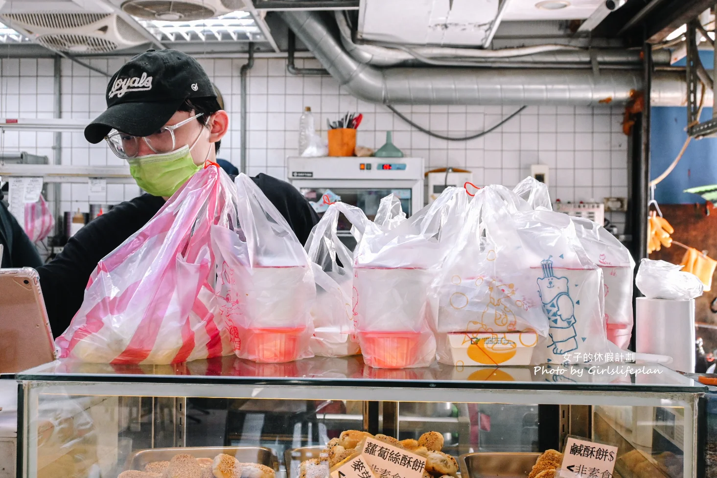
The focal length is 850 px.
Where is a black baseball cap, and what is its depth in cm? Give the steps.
Position in the image: (149, 93)
Edge pixels: (84, 132), (199, 64)
Span in pixels = √((199 - 84)² + (132 - 64)²) = 134 px
True span ≈ 28.1 cm
Depth = focal length · true span / span in pixels = 850 · 28.1 / 134 = 178.2 cm
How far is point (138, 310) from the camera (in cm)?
145.9
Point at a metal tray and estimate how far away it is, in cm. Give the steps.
Position in the image: (203, 452)
Edge pixels: (127, 458), (274, 455)
Span in pixels = √((274 - 127)² + (458 - 455)²) = 147 px
True span ≈ 26.7 cm
Depth = focal length · true span / span in pixels = 850 · 26.7 / 147 = 154.4 cm
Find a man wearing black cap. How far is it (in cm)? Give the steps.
Position in the image: (158, 161)
Edge pixels: (50, 325), (209, 81)
Span in pixels = √((209 - 50)² + (325 - 81)²) = 291 px
True span ≈ 63.5 cm
Depth = focal length · true span / span in pixels = 850 · 63.5 / 291 = 185.5 cm
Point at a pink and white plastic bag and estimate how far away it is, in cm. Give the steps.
Position in the image: (159, 285)
Edge pixels: (104, 362), (229, 179)
Span in pixels = √((229 - 104)² + (362 - 179)²) = 222 px
True span ≈ 39.2 cm
Depth = focal length · true span / span in pixels = 850 · 39.2 / 222 = 150.1 cm
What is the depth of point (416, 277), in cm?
142.8
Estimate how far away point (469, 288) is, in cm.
146.1
